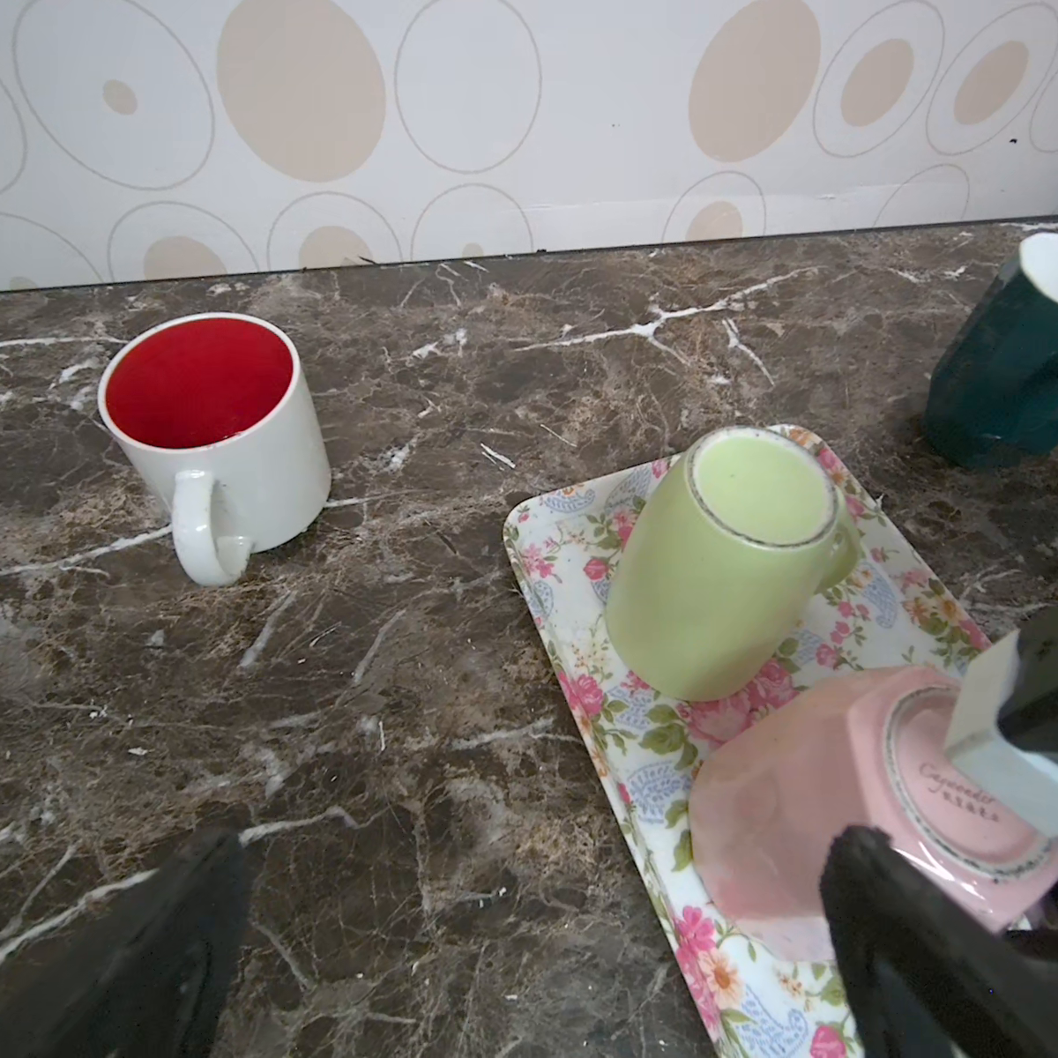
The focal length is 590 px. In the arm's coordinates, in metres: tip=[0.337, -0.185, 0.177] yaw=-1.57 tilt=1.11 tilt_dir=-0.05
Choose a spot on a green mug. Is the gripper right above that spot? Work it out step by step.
Green mug: at (719, 568)
Spot straight below the gripper: (494, 943)
Gap right in the picture ≈ 0.074 m
Gap up in the picture ≈ 0.101 m
Picture right, in the arm's axes = (cos(yaw), sin(yaw)) = (cos(-1.57), sin(-1.57)) = (0.001, -1.000)
Picture up, in the arm's axes = (-sin(yaw), cos(yaw)) = (1.000, 0.001)
Move = gap right × picture right + gap up × picture up = 0.074 × (0.001, -1.000) + 0.101 × (1.000, 0.001) = (0.101, -0.074) m
Target = tip + move = (0.337, -0.185) + (0.101, -0.074) = (0.438, -0.259) m
Distance to move = √(0.101² + (-0.074)²) = 0.125 m
Lined up (within 0.02 m)? 0.125 ≥ 0.02, so no
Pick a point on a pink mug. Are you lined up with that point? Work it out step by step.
Pink mug: at (791, 807)
Spot straight below the gripper: (494, 943)
Gap right in the picture ≈ 0.088 m
Gap up in the picture ≈ 0.029 m
Picture right, in the arm's axes = (cos(yaw), sin(yaw)) = (cos(-1.57), sin(-1.57)) = (0.001, -1.000)
Picture up, in the arm's axes = (-sin(yaw), cos(yaw)) = (1.000, 0.001)
Move = gap right × picture right + gap up × picture up = 0.088 × (0.001, -1.000) + 0.029 × (1.000, 0.001) = (0.029, -0.088) m
Target = tip + move = (0.337, -0.185) + (0.029, -0.088) = (0.366, -0.273) m
Distance to move = √(0.029² + (-0.088)²) = 0.093 m
Lined up (within 0.02 m)? 0.093 ≥ 0.02, so no
